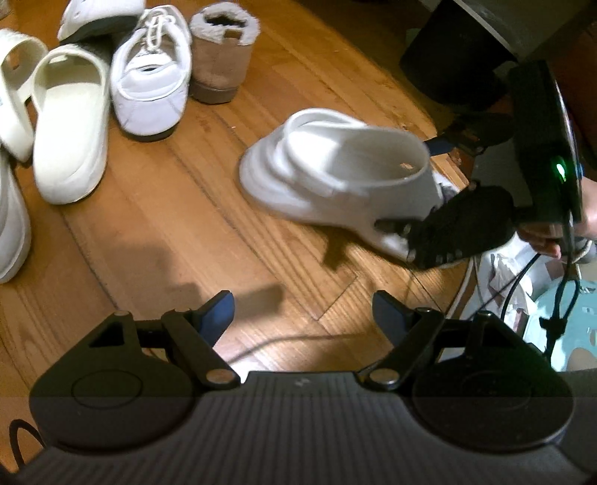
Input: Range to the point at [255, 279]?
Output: ~257 millimetres
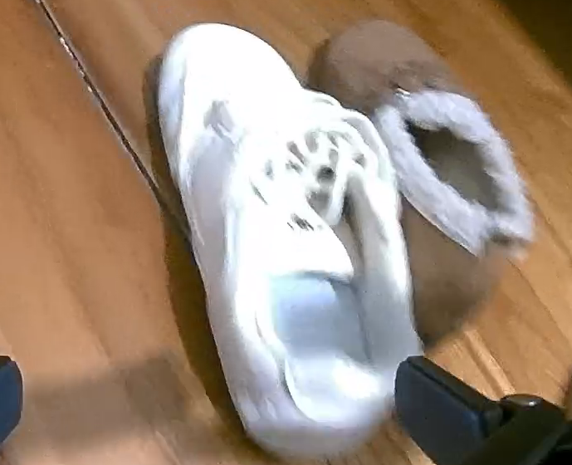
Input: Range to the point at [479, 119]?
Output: ~343 millimetres
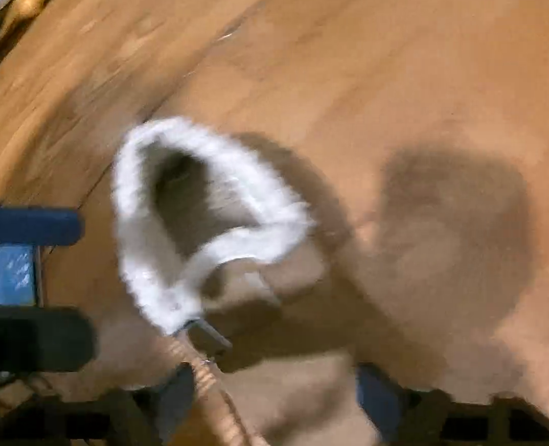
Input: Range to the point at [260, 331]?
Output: ~261 millimetres
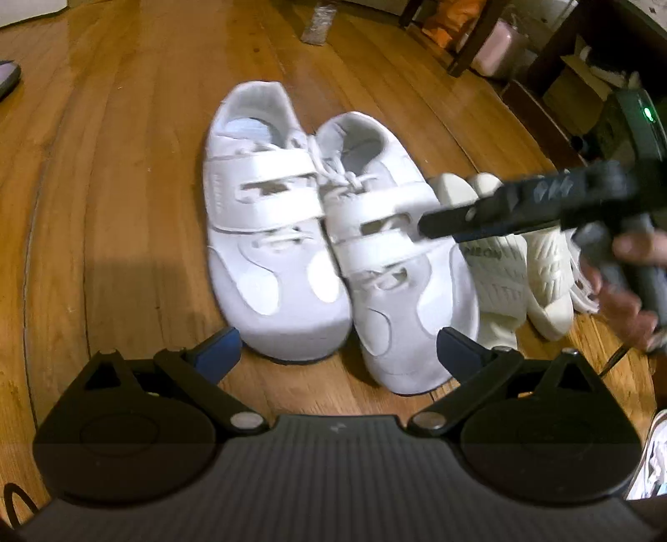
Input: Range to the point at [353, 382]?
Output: ~249 millimetres
